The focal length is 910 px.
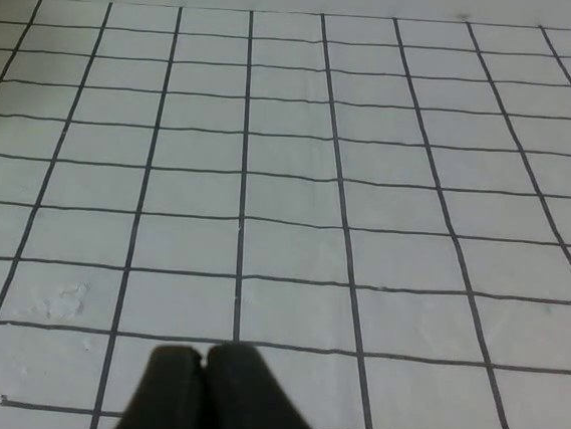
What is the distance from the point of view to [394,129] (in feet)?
1.61

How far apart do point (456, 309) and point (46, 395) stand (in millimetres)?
165

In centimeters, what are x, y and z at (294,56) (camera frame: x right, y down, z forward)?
(0.6, -9.6, 55.4)

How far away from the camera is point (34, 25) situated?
0.56 meters

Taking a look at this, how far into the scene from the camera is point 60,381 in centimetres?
32.3

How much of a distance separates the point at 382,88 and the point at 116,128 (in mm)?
157

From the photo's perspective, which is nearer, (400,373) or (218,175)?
(400,373)

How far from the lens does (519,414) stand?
0.34 m

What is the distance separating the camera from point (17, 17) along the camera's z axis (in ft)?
1.86

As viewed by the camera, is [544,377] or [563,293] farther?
[563,293]

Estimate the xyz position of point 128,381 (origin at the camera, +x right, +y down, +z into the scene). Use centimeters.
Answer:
(-5.6, 6.0, 32.7)

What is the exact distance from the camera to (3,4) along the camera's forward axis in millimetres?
584

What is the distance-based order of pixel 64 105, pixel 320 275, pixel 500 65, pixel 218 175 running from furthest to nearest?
pixel 500 65
pixel 64 105
pixel 218 175
pixel 320 275

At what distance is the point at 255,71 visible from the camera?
20.97 inches

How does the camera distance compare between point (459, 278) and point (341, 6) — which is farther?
point (341, 6)

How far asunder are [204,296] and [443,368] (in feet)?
0.31

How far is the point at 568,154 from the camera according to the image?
1.588 ft

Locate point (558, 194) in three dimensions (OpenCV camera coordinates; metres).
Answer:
(0.128, -0.010, 0.453)

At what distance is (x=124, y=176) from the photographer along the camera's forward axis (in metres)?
0.43

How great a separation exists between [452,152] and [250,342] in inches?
7.04

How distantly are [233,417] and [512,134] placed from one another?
0.42m

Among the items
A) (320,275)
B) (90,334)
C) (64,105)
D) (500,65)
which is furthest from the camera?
(500,65)

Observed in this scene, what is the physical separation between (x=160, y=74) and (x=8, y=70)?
0.289ft
